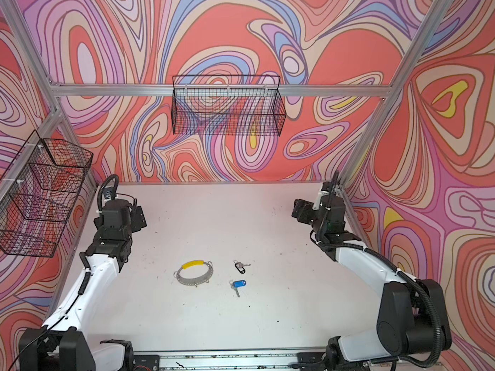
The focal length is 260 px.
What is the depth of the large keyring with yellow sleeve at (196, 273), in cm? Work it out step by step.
Edge pixels: (178, 280), (213, 266)
Physical size ≈ 13.6 cm
Apparent size = sqrt((213 - 178)^2 + (280 - 266)^2) = 38 px
Distance = focal length * physical size / apparent size = 260 * 13.6 / 38 = 93.1 cm
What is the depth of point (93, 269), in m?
0.531
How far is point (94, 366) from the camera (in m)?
0.461
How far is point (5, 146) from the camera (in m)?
0.730
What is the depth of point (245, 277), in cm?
94.0
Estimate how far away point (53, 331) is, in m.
0.414
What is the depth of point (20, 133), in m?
0.789
